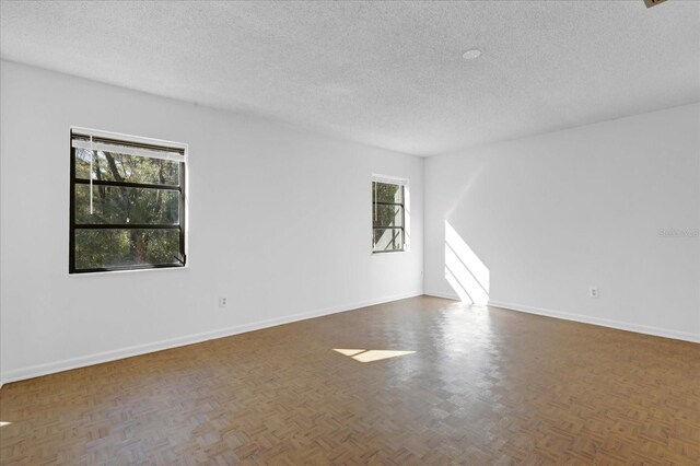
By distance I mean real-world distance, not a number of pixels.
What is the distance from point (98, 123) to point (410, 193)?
4878 millimetres

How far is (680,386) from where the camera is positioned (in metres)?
2.91

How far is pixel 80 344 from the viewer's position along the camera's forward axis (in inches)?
133

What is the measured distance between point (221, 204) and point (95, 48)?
74.6 inches

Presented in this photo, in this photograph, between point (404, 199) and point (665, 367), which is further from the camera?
point (404, 199)

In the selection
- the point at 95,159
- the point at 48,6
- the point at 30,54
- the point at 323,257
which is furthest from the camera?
the point at 323,257

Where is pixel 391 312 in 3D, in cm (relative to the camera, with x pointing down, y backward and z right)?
(122, -554, 63)

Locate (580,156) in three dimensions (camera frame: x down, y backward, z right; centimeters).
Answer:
(-105, -498, 319)

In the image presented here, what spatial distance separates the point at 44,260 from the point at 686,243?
22.1ft

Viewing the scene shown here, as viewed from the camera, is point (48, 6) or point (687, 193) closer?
point (48, 6)

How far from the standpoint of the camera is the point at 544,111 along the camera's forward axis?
14.3 feet

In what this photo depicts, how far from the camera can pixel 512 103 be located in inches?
161

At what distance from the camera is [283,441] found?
2.18 meters

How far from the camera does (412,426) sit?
7.63 ft

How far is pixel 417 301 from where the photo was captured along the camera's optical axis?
6.34 meters

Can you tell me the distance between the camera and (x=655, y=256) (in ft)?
14.4

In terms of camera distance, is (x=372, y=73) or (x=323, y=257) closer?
(x=372, y=73)

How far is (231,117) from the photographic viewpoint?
14.5 ft

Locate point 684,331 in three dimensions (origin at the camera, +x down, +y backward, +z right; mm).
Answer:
(1147, -4168, 3874)

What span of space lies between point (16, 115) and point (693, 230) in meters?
7.00

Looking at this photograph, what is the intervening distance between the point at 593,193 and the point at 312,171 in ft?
12.8

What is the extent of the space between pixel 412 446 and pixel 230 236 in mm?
3169

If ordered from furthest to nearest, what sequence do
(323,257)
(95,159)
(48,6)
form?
(323,257) → (95,159) → (48,6)
